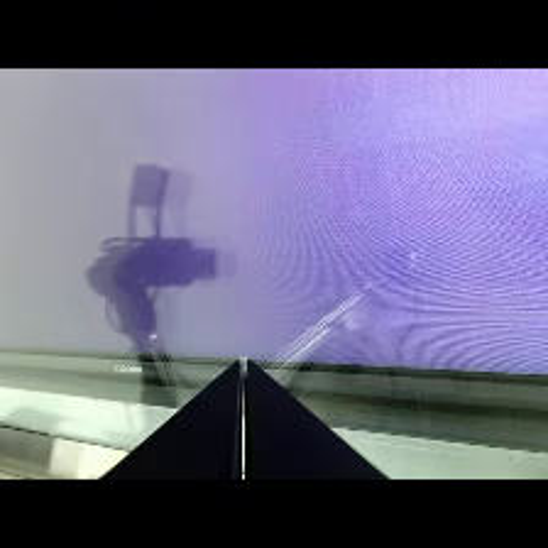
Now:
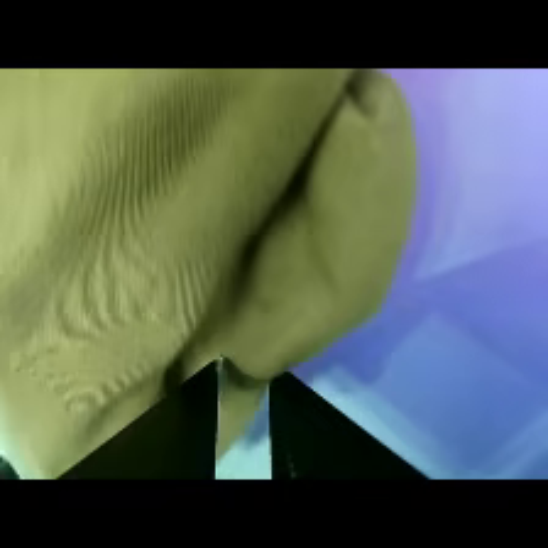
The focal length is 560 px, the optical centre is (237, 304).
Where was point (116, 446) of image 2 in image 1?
on the gripper
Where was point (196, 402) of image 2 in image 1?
on the gripper
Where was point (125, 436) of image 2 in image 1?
on the gripper
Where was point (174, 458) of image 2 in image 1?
on the gripper
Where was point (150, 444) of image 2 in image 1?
on the gripper
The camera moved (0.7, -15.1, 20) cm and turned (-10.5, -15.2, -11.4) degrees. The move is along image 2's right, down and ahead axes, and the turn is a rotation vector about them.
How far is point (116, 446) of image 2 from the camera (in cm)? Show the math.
Match in image 1: it moves with the camera, so can't triangulate
Estimated depth ~ 13.4 cm
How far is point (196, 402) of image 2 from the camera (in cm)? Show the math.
Match in image 1: it moves with the camera, so can't triangulate
Estimated depth ~ 16.1 cm
